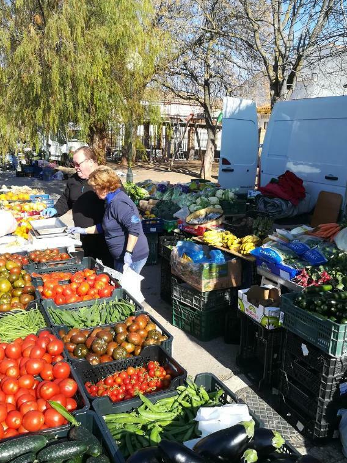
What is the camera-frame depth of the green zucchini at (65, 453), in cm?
198.6
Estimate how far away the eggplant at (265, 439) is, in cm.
193.7
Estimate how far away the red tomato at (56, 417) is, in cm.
231.8
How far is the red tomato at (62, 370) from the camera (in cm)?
275.6
